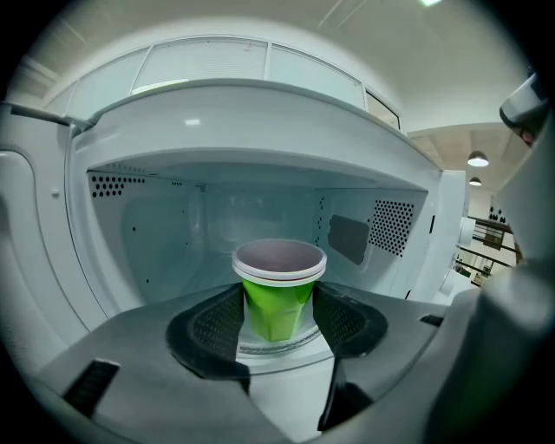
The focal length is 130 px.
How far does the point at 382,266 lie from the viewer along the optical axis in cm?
14.3

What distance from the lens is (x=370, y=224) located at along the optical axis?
0.17 metres

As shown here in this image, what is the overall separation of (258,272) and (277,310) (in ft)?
0.11

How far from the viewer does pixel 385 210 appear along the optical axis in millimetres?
143

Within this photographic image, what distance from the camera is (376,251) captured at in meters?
0.15

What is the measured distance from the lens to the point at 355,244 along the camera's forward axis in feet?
0.64

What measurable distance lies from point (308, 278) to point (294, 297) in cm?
1.7

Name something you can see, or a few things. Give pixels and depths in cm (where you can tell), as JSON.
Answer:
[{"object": "green cup", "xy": [278, 303], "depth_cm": 7.4}, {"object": "round glass plate", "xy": [290, 346]}, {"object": "open microwave", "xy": [146, 252]}]

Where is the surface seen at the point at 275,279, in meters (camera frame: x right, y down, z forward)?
(-0.001, 0.033, 0.067)

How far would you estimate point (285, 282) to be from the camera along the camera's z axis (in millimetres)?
68

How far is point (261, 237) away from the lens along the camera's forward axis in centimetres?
35.9

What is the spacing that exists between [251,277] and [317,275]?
0.04m

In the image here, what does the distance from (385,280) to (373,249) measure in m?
0.05

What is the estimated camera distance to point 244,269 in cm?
7.2

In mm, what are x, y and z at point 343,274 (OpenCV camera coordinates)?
(122, 105, 216)
